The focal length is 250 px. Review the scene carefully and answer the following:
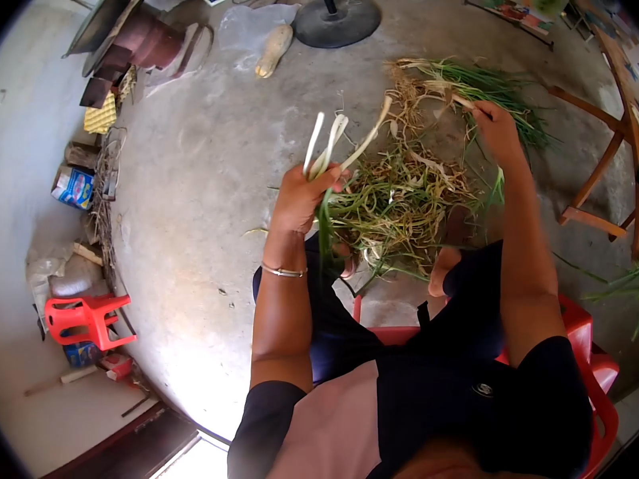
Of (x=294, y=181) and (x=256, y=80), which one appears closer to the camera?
(x=294, y=181)

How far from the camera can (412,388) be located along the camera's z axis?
411 millimetres

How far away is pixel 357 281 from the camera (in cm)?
84.3

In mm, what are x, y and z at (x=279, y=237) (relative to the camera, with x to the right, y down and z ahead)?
(-51, -3, 309)

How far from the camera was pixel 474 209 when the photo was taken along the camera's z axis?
2.141 feet

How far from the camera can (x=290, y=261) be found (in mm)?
322

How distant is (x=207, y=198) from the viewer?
0.989 m

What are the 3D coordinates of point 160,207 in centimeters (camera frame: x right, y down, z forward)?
(-82.2, -16.2, 106.8)

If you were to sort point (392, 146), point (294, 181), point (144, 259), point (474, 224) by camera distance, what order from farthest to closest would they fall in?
point (144, 259) > point (392, 146) > point (474, 224) > point (294, 181)

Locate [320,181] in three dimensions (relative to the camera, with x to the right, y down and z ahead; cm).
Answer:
(0.1, -7.3, 30.7)

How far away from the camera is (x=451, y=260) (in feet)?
2.221

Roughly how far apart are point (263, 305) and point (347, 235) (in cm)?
49.3

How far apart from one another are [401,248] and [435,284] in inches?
6.64

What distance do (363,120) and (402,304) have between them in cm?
66.6

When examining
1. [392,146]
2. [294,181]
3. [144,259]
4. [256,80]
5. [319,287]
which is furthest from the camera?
[144,259]

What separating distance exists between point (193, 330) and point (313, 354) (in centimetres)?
97.0

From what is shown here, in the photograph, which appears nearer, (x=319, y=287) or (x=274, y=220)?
(x=274, y=220)

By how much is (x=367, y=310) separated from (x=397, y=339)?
0.278 metres

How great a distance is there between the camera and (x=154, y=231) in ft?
3.572

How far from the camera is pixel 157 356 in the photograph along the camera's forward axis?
4.032 ft

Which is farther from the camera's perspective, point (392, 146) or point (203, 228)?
point (203, 228)

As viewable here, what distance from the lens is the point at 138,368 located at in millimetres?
1366

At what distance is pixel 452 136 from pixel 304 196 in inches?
27.43
